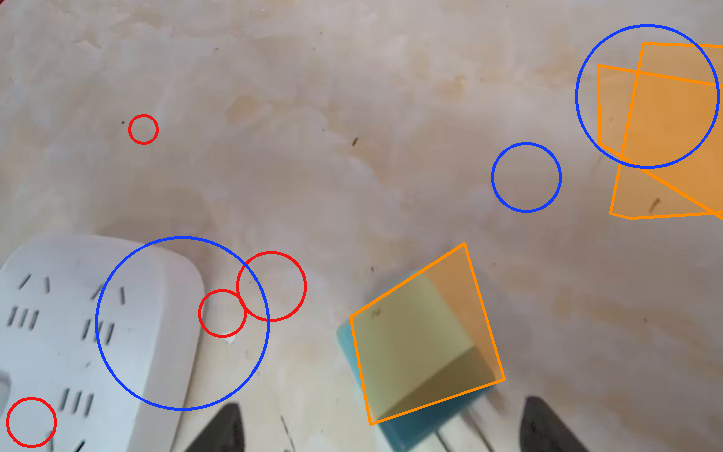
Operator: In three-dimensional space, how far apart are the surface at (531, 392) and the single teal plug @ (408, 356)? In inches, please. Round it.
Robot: ~2 inches
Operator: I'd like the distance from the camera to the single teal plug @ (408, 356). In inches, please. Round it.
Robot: The single teal plug @ (408, 356) sits about 6 inches away.
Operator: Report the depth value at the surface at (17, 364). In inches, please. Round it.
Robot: That's 7 inches.
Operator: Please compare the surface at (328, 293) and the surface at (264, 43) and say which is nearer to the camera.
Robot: The surface at (328, 293) is the nearer one.
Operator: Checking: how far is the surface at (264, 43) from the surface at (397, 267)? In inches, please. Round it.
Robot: roughly 6 inches
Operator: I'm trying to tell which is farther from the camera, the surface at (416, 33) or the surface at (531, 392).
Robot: The surface at (416, 33), I'd say.
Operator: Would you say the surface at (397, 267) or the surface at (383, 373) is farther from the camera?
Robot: The surface at (397, 267), it's more distant.
